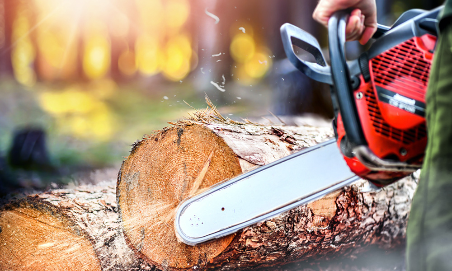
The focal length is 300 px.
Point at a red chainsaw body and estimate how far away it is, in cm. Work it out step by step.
Pixel: (393, 107)
Edge pixels: (374, 183), (411, 38)
Size in pixels = sqrt((411 - 374)^2 + (183 - 38)^2) = 150 px
True size ≈ 22.2 cm
Distance from the camera = focal length * true size / size in pixels = 300 * 22.2 / 150 = 44.4 cm
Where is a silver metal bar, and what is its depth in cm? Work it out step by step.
Pixel: (263, 193)
Edge pixels: (176, 229), (344, 161)
Size in pixels = sqrt((344 - 176)^2 + (229 - 161)^2) = 181 px
True size ≈ 37.6 cm
Distance from the camera = focal length * true size / size in pixels = 300 * 37.6 / 181 = 62.3 cm
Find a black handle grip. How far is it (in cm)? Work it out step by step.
Pixel: (343, 78)
Edge pixels: (333, 15), (354, 146)
Size in pixels = sqrt((354 - 333)^2 + (146 - 15)^2) = 133 px
True size ≈ 20.2 cm
Distance from the camera = focal length * true size / size in pixels = 300 * 20.2 / 133 = 45.6 cm
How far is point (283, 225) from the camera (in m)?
0.736
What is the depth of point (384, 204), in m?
0.907
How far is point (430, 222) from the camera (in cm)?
33.0
